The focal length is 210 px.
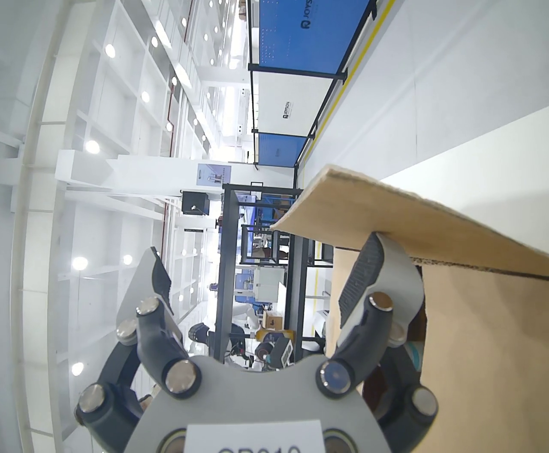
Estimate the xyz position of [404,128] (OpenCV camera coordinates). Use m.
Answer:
(0.958, -0.695, 1.357)

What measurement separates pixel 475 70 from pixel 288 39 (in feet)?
5.843

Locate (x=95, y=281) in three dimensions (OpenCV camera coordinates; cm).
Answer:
(-313.9, 96.7, 369.9)

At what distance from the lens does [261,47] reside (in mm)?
2014

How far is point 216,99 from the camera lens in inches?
214.18

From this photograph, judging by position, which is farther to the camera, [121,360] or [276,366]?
[276,366]

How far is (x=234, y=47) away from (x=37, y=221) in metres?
5.978

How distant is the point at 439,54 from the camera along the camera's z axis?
1.027 metres

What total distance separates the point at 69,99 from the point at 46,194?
1.268m

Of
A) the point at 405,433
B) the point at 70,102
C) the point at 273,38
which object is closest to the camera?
the point at 405,433

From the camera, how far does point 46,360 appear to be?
2.622 meters

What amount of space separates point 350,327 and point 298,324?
0.908 m

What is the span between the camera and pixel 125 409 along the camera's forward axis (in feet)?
0.196

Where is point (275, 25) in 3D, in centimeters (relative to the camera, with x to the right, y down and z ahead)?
(8.4, -191.5, 179.0)

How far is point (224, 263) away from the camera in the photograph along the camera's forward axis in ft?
2.716

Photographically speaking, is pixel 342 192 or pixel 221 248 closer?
pixel 342 192

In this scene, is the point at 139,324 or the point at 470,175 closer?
the point at 139,324

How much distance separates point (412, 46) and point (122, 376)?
2015mm

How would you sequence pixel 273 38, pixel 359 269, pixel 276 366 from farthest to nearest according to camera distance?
pixel 273 38 → pixel 276 366 → pixel 359 269

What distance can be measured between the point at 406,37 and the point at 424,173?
5.589ft

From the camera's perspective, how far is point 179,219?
5375 millimetres

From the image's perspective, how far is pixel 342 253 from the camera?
0.330 meters

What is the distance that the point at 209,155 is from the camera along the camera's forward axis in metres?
5.679
